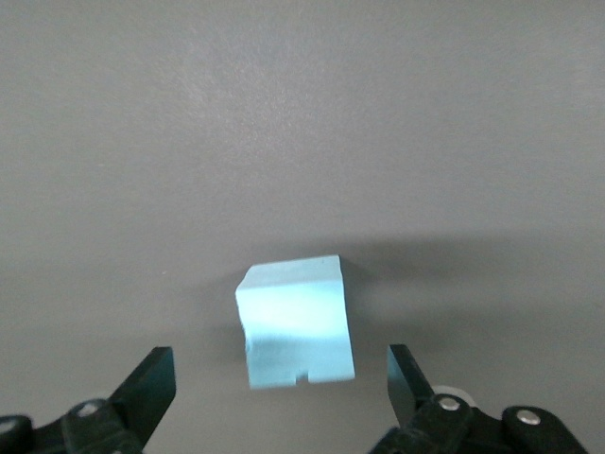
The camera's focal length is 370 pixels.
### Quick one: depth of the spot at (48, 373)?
27.4 cm.

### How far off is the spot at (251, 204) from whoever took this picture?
25.0 cm.

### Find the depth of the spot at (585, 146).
23.7 cm.

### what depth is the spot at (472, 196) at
24.4 cm.

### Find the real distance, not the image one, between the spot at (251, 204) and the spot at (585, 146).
22.3 cm.

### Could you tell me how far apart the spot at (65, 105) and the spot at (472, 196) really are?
28.1 cm.

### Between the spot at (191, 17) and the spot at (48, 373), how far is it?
27.6 cm.

